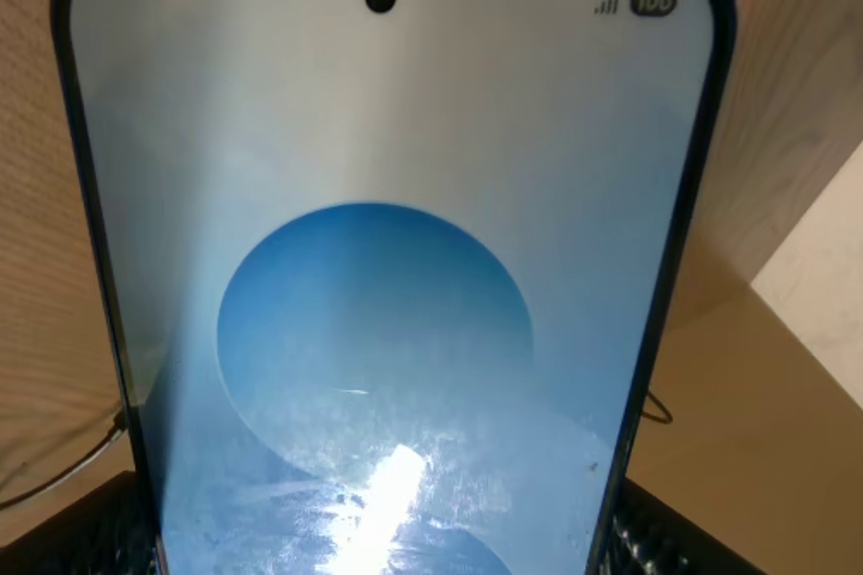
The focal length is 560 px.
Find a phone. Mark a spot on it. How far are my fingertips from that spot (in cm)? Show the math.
Where the fingertips would meet: at (373, 505), depth: about 9.5 cm
Phone: at (392, 173), depth: about 6.9 cm
Ahead = object depth - fingertip depth = 6.9 - 9.5 = -2.6 cm
Right of the fingertips: about 0.3 cm
Down from the fingertips: about -5.0 cm
Total distance = sqrt(ahead^2 + right^2 + down^2) = sqrt((-2.6)^2 + 0.3^2 + (-5.0)^2) = 5.6 cm
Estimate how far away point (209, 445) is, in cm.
8.6
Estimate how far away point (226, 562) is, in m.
0.097
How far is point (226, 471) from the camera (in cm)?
8.8
